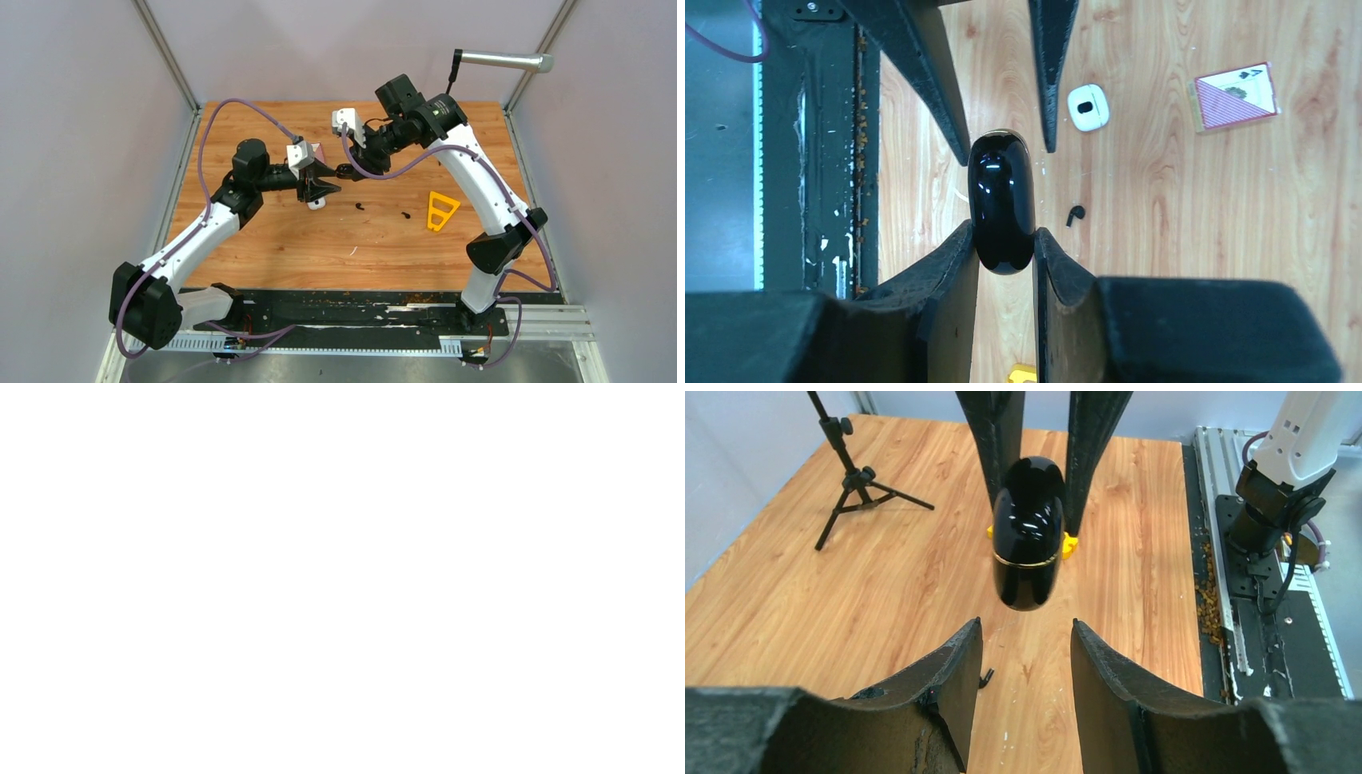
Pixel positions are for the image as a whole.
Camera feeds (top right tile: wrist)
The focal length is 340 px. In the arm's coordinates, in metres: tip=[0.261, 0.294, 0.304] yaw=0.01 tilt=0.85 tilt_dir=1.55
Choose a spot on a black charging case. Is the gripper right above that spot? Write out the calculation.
Black charging case: at (1002, 188)
Where the gripper would land: (1006, 230)
Error right in the picture ≈ -0.001 m
Error up in the picture ≈ 0.019 m
Picture right, in the arm's axes = (cos(yaw), sin(yaw)) = (cos(0.01), sin(0.01)) = (1.000, 0.010)
Picture up, in the arm's axes = (-sin(yaw), cos(yaw)) = (-0.010, 1.000)
Move = error right × picture right + error up × picture up = -0.001 × (1.000, 0.010) + 0.019 × (-0.010, 1.000) = (-0.001, 0.019) m
Target = tip + move = (0.261, 0.294) + (-0.001, 0.019) = (0.260, 0.313) m
Length of the move = √((-0.001)² + 0.019²) = 0.019 m
Lined up (within 0.02 m)? 0.019 < 0.02, so yes
